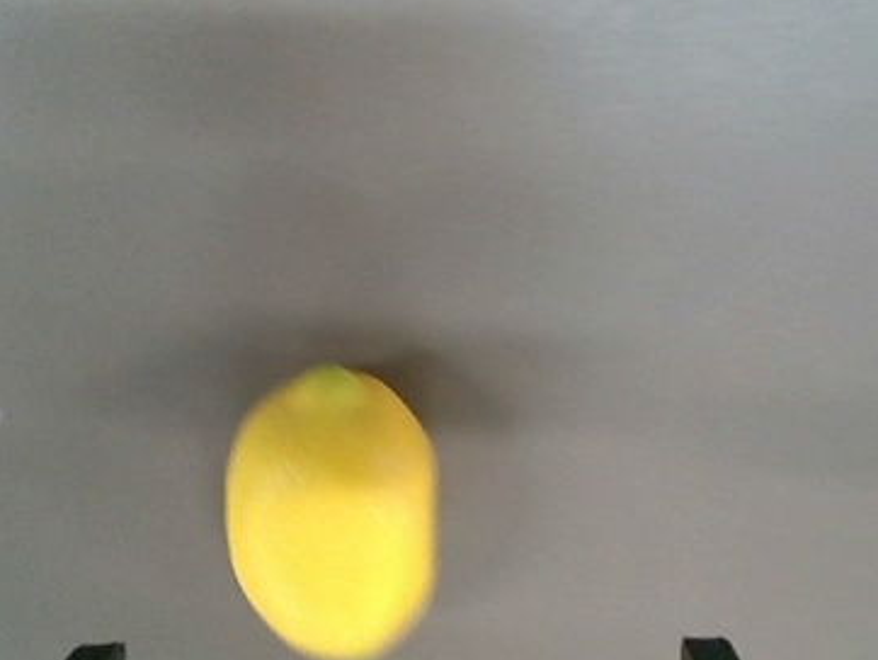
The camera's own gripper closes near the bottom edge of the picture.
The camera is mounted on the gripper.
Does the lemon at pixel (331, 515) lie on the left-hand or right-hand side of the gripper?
Should be left.
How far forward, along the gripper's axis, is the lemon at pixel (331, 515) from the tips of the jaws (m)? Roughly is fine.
About 0.09 m, forward only.
